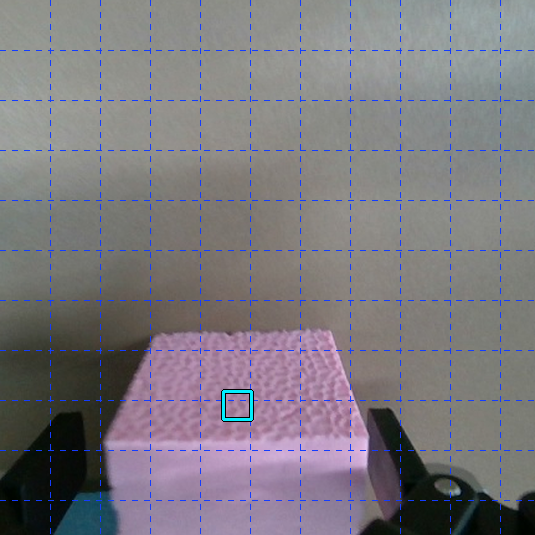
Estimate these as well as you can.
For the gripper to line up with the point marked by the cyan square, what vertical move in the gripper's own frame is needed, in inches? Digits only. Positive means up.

0.9

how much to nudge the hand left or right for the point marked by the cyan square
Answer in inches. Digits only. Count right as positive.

0.2

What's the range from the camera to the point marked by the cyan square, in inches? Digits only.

4.8

